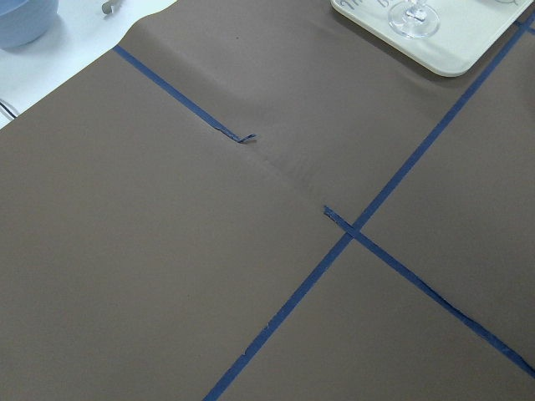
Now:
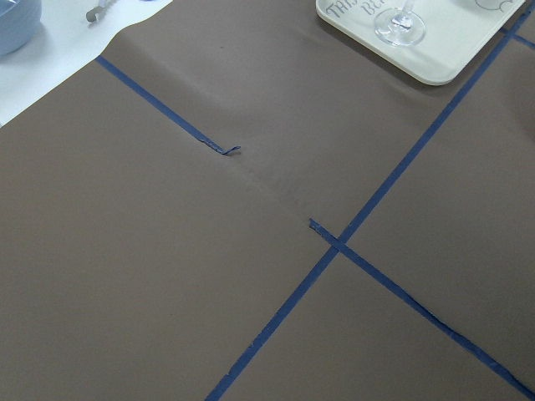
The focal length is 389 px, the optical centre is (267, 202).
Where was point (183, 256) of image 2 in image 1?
[199, 240]
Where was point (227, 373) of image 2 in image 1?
[243, 354]
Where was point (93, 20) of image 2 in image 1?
[108, 12]
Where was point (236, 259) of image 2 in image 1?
[252, 244]
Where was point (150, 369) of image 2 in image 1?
[167, 349]
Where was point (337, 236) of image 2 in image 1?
[351, 222]
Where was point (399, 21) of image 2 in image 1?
[414, 13]
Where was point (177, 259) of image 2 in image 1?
[194, 243]
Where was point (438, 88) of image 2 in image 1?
[452, 79]
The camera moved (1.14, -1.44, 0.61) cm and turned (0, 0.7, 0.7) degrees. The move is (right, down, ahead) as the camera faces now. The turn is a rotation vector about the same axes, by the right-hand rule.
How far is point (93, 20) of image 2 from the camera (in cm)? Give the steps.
Same point in image 1: (108, 12)
Lens distortion: small
Corrected for the turn = (108, 12) rotated by (0, -0.7, -0.7) degrees = (100, 13)
Parallax in x = 100 - 93 = 7 px, too small to triangulate
Depth: about 66.0 cm
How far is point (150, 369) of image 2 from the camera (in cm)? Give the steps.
Same point in image 1: (167, 349)
Lens distortion: small
Corrected for the turn = (167, 349) rotated by (0, -0.7, -0.7) degrees = (164, 351)
Parallax in y = 351 - 369 = -18 px
Pixels from centre = 351 - 202 = 149 px
Depth = (focal length * move down - pixels from centre * move ahead) / parallax = (389 * (-1.44) - 149 * 0.61) / (-18) = (-560.16 - 90.89) / (-18) = -651.05 / (-18) = 36.2 cm
